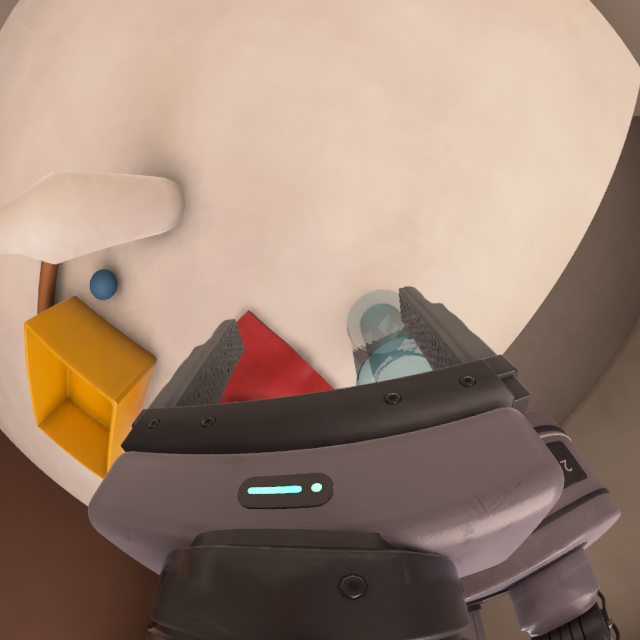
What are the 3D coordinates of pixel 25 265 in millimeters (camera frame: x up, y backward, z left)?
(107, -321, 577)

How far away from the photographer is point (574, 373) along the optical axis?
4.173 feet

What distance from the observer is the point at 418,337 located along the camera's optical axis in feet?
0.477

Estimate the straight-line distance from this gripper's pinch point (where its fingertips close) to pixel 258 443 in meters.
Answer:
0.129

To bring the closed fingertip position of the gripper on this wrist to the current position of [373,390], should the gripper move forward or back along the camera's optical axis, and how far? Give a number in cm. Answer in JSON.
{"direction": "back", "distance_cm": 11.4}

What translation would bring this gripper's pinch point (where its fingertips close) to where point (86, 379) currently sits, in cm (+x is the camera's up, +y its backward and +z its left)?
(-7.6, -7.8, 29.6)

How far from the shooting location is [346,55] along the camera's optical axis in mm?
224

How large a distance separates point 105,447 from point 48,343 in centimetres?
29.3

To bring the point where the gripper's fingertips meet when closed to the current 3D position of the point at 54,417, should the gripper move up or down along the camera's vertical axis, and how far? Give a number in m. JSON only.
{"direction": "down", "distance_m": 0.202}

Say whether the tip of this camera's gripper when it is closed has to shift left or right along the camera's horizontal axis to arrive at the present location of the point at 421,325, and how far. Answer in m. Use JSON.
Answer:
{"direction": "right", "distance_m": 0.053}

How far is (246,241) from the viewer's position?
1.041 ft

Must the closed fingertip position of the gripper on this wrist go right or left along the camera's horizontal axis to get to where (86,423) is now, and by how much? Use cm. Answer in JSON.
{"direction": "left", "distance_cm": 49.4}

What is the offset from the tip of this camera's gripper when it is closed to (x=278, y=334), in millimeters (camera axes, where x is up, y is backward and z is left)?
(-19, -178, 53)

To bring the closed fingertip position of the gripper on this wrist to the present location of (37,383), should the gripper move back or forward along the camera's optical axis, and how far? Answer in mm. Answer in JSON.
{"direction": "forward", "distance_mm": 115}

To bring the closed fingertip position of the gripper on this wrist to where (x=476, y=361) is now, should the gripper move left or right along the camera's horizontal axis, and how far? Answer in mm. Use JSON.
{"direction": "right", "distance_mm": 46}

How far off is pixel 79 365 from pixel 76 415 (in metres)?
0.290

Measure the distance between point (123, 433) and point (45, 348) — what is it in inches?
7.81

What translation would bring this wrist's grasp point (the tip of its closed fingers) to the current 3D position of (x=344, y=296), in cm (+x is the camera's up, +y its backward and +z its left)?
(2.9, -15.6, -3.1)

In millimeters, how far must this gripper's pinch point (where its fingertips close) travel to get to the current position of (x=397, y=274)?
182

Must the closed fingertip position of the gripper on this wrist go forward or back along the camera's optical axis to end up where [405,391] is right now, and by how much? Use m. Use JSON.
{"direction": "back", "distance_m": 0.118}
